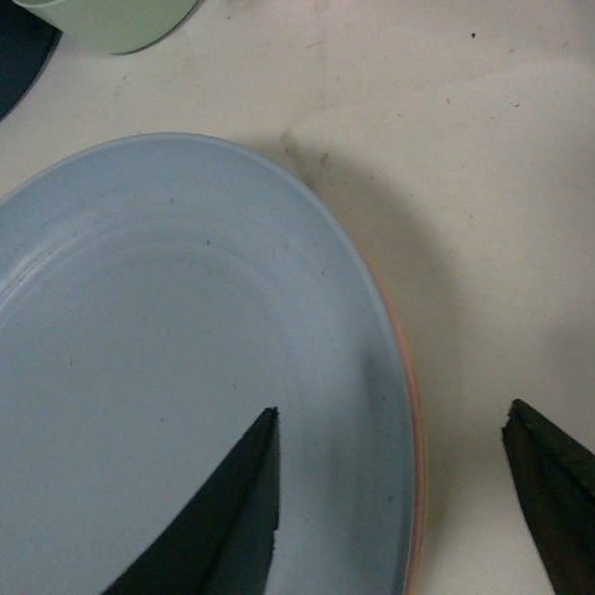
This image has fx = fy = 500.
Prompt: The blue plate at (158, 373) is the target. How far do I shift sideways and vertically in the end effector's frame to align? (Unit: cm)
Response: 7.4 left, 4.7 down

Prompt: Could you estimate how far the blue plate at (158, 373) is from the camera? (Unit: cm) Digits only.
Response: 18.7

